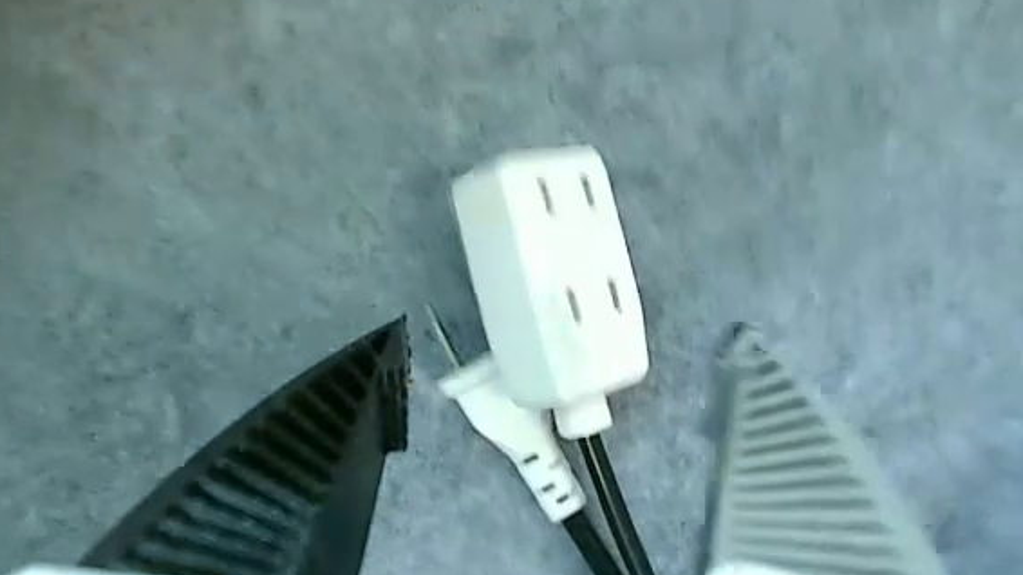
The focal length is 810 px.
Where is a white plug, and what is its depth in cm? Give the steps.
Location: (550, 270)
Edges: (520, 152), (593, 432)
Size in pixels = sqrt((593 - 520)^2 + (432 - 152)^2) = 289 px
Real size: about 5.6 cm
Depth = focal length * real size / size in pixels = 810 * 5.6 / 289 = 15.7 cm
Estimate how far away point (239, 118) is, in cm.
18.8
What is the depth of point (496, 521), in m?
0.180
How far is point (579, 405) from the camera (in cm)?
15.5
